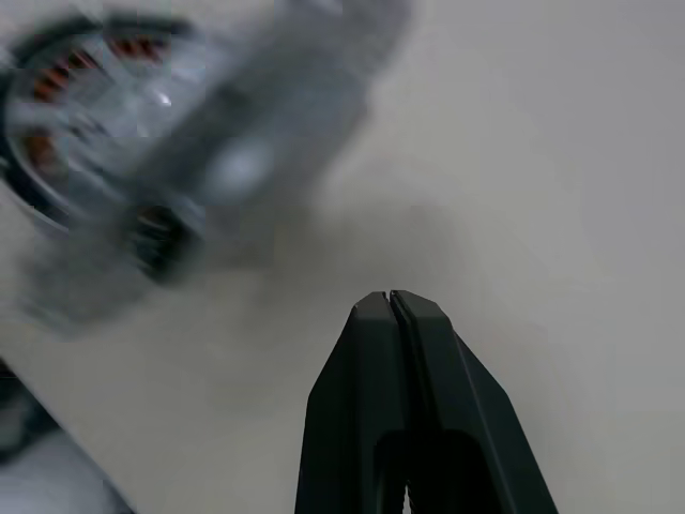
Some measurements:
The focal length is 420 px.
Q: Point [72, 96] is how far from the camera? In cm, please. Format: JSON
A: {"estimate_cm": 13.2}
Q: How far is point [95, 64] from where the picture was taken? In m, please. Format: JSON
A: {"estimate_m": 0.137}
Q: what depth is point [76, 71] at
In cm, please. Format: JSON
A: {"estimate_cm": 13.6}
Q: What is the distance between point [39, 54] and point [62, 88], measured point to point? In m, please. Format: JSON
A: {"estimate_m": 0.020}
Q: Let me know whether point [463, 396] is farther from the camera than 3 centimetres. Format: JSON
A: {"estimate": true}
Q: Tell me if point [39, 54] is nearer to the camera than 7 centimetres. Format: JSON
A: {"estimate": false}
